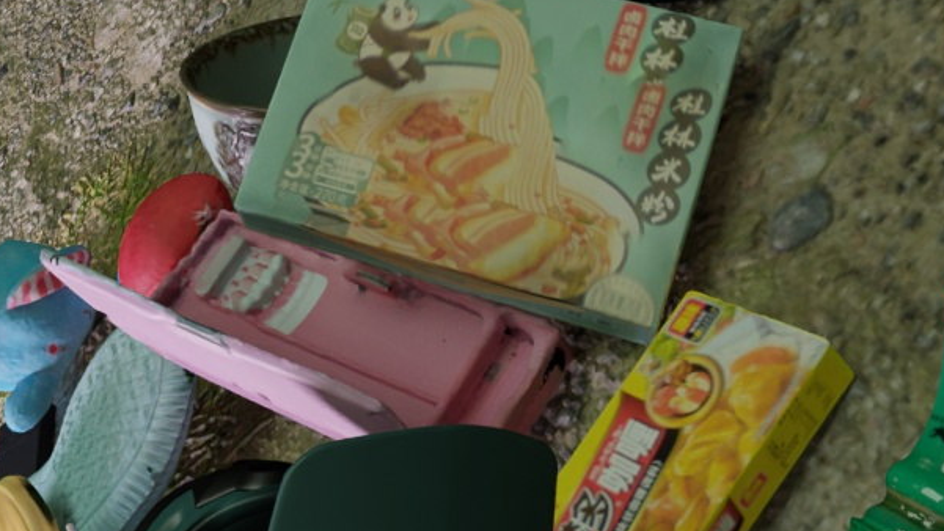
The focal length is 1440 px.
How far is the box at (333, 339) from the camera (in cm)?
68.6
